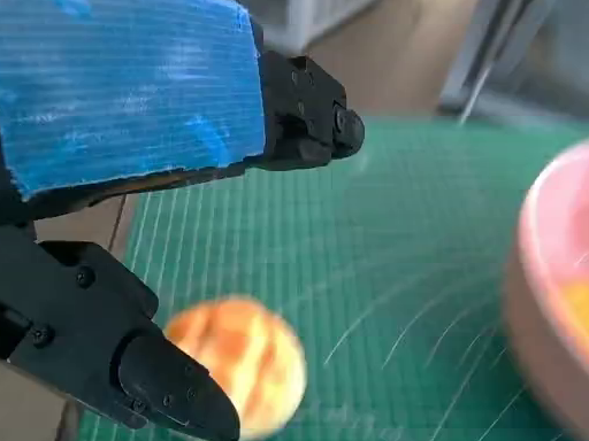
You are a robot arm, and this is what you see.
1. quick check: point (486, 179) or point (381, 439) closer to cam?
point (381, 439)
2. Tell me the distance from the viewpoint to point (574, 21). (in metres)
0.932
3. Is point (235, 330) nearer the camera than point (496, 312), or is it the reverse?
point (235, 330)
